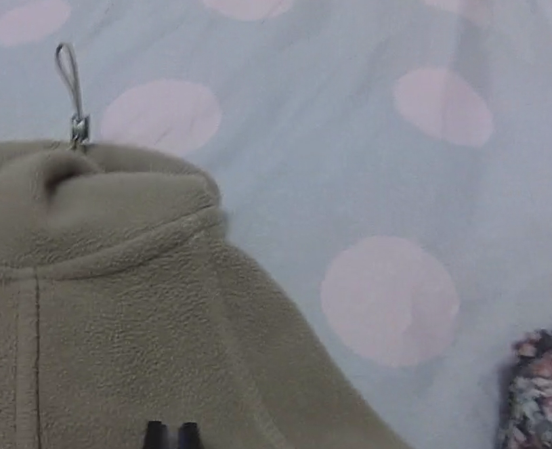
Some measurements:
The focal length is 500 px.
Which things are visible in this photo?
A fleece garment, a polka-dot sheet and a floral-patterned fabric item.
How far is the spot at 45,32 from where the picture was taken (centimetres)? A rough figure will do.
Around 35 cm.
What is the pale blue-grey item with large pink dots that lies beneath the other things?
It is a sheet of fabric with a polka-dot pattern.
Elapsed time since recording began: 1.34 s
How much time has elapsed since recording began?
1.34 s
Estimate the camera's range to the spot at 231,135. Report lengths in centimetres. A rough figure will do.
29 cm, roughly.
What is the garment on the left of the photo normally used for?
It is normally worn to keep the upper body warm.
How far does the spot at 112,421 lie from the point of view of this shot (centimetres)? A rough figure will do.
Around 14 cm.
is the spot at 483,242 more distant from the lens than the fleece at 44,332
Yes.
